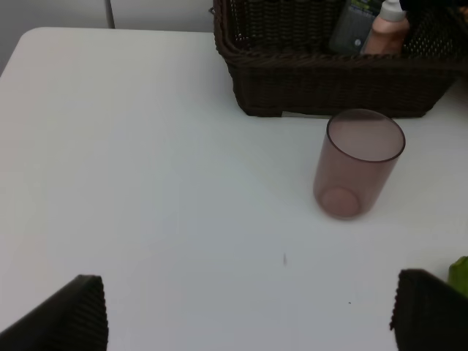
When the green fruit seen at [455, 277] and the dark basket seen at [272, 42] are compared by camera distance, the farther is the dark basket.
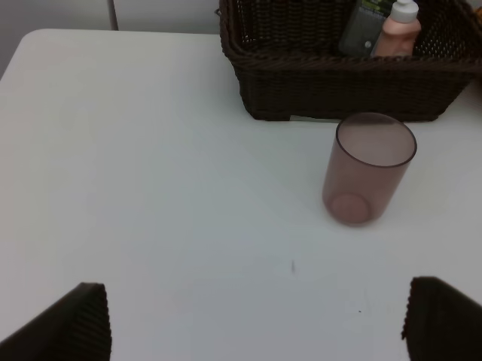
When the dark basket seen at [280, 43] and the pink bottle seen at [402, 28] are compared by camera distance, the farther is the dark basket.
